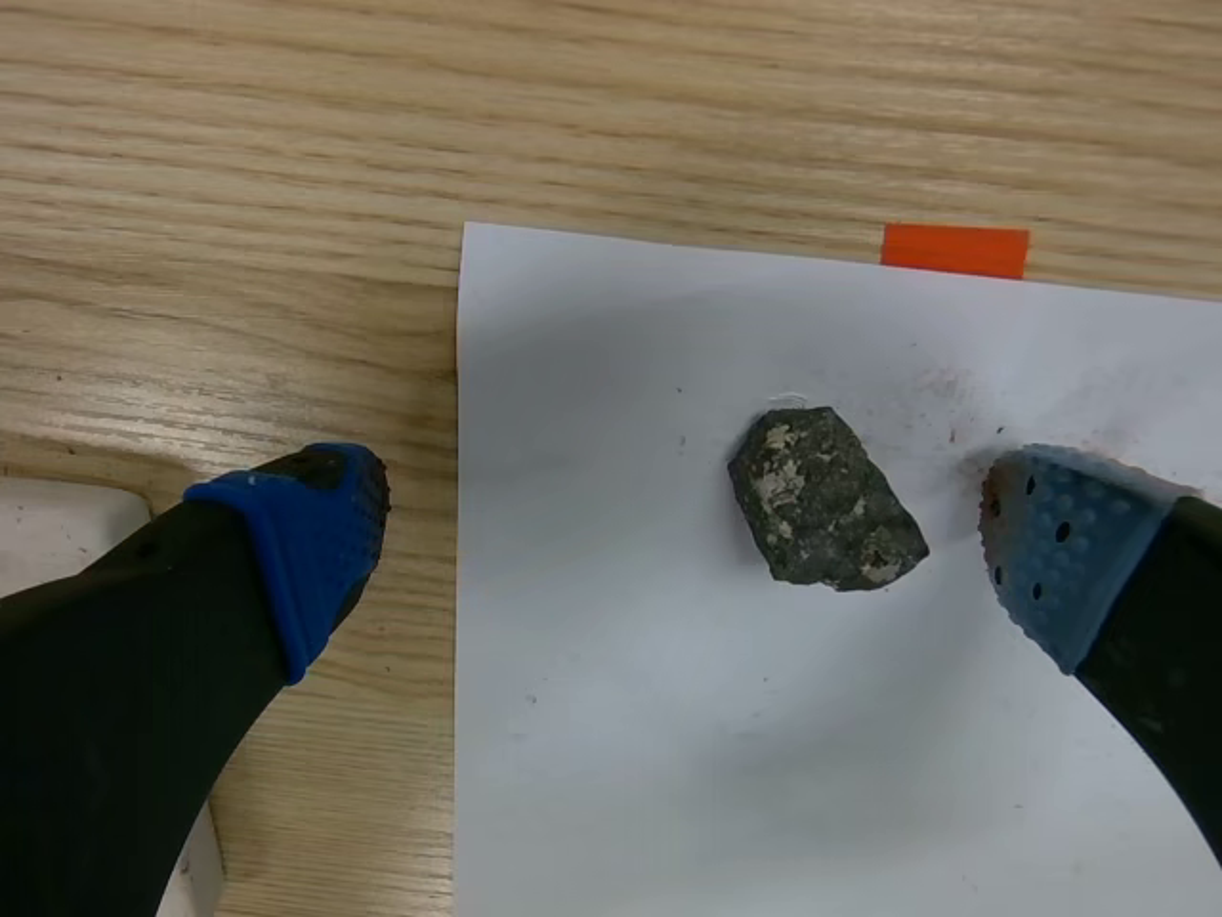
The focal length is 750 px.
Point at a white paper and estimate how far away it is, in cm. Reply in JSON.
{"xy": [697, 736], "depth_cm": 14.4}
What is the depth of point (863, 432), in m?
0.12
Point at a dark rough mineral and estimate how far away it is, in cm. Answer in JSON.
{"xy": [829, 524], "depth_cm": 10.4}
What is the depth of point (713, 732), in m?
0.14
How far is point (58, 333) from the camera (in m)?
0.12
